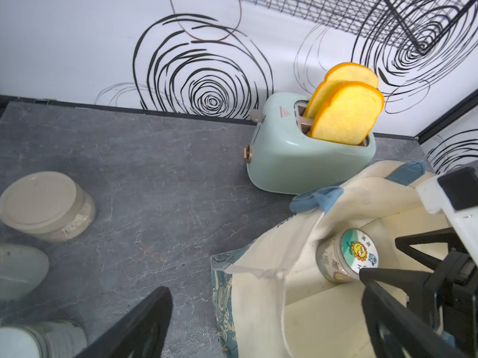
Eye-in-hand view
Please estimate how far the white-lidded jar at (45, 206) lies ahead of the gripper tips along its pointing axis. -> I'd say 16.2 cm.
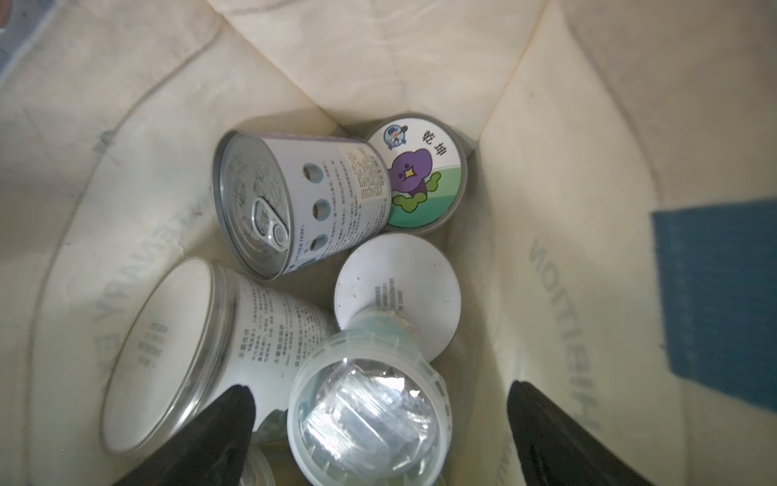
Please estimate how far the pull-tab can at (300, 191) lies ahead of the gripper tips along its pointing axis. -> I'd say 6.4 cm.
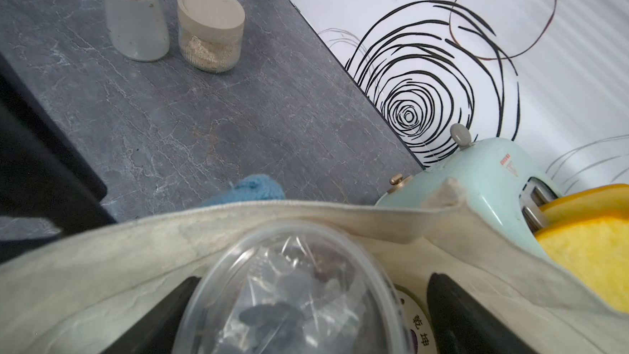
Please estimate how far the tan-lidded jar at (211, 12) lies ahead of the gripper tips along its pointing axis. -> I'd say 28.2 cm.
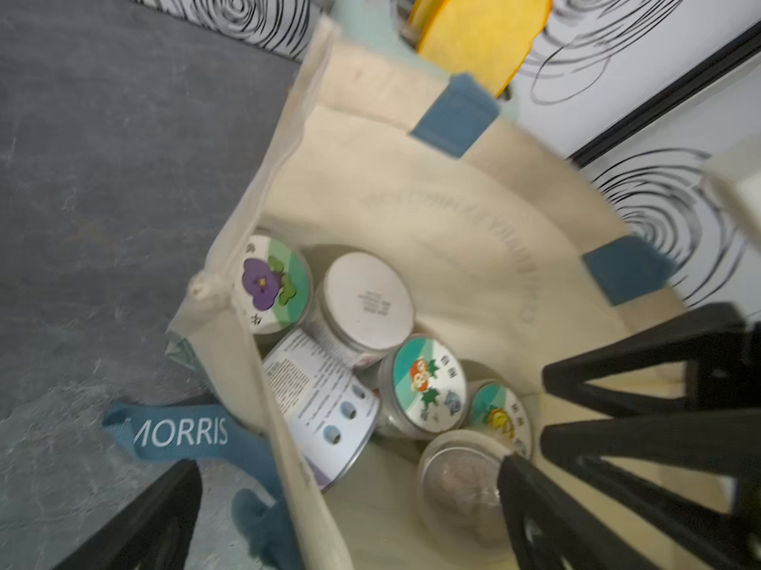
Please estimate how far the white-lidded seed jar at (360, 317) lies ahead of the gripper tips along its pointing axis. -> I'd say 14.8 cm.
